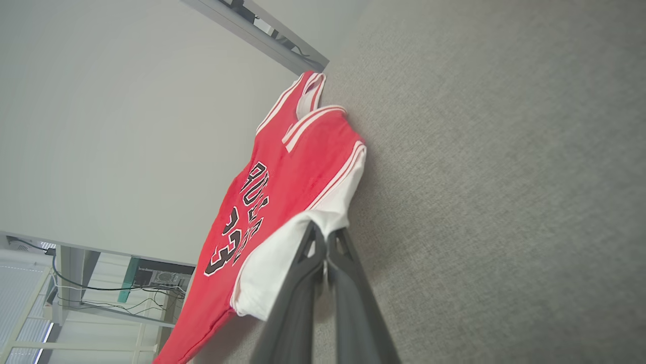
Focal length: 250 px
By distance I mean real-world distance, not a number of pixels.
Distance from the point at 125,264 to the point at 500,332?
1538 millimetres
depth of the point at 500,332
97 millimetres
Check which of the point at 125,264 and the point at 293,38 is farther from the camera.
the point at 125,264
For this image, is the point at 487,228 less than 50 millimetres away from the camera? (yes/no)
no
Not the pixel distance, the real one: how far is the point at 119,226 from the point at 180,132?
488 millimetres
